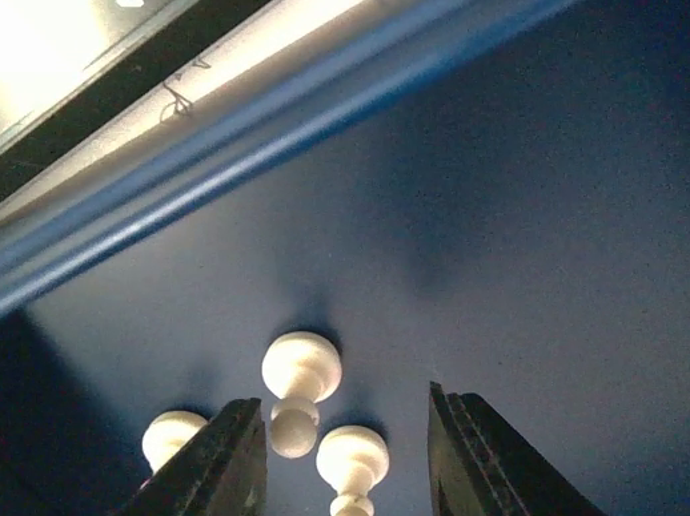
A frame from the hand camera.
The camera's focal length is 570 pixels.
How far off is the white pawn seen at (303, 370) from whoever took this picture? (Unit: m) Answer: Roughly 0.112 meters
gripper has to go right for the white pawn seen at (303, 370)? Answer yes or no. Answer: No
